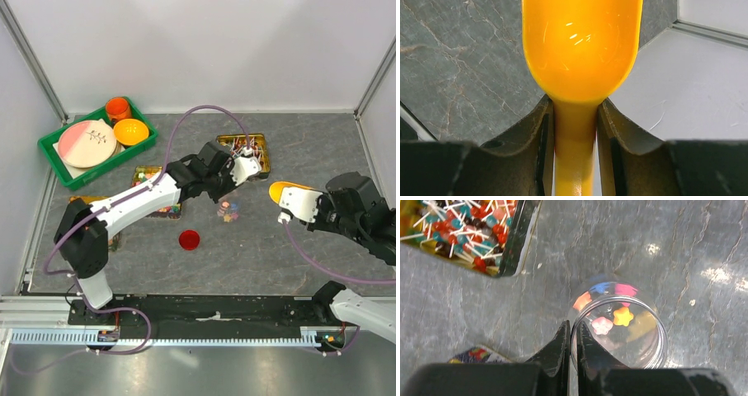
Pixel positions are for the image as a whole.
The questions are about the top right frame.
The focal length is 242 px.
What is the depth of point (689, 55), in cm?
68.1
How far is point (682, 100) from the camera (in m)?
0.567
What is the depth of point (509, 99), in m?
0.469
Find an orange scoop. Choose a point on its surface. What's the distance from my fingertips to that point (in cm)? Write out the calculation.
Where the fingertips would meet: pixel (576, 97), depth: about 14.9 cm
Orange scoop: pixel (581, 7), depth: about 10.5 cm
Forward = object depth - fingertip depth = 10.5 - 14.9 = -4.4 cm
Right of the fingertips: about 0.3 cm
Down from the fingertips: about -4.5 cm
Straight-line distance = sqrt(forward^2 + right^2 + down^2) = sqrt((-4.4)^2 + 0.3^2 + (-4.5)^2) = 6.3 cm
